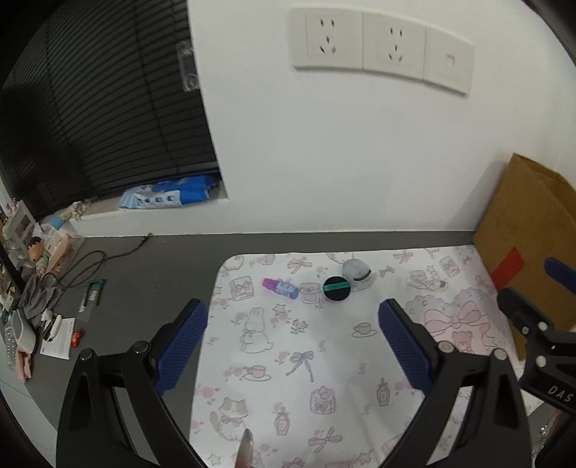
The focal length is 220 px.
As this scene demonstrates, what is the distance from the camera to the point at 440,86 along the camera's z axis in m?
0.201

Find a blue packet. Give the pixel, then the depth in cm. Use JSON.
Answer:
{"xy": [169, 194], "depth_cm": 35.4}

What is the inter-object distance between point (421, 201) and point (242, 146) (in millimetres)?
324

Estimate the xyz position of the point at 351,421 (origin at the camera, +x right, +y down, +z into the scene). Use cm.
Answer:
(7.2, 22.9, 19.9)

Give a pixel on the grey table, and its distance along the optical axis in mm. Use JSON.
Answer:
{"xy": [151, 273], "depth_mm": 377}

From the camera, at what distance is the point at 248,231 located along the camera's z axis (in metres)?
0.431

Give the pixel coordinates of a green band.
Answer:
[336, 286]

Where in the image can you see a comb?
(91, 295)

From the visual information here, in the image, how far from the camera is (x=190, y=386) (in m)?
0.236

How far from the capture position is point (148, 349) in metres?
0.065

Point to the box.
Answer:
(529, 248)

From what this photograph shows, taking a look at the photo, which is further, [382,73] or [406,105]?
[406,105]

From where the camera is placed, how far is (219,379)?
246 millimetres

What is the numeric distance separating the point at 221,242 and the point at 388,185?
0.327 metres

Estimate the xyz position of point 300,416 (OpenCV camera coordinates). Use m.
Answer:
(0.009, 0.223, 0.210)

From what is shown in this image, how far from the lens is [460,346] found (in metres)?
0.239

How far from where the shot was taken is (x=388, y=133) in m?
0.271

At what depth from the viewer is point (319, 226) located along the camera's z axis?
0.416m

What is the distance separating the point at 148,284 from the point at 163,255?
0.075 meters

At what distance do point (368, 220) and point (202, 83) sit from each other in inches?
14.16

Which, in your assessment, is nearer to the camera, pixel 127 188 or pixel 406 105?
pixel 406 105

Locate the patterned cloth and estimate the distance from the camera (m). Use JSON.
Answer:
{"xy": [324, 360], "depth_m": 0.262}
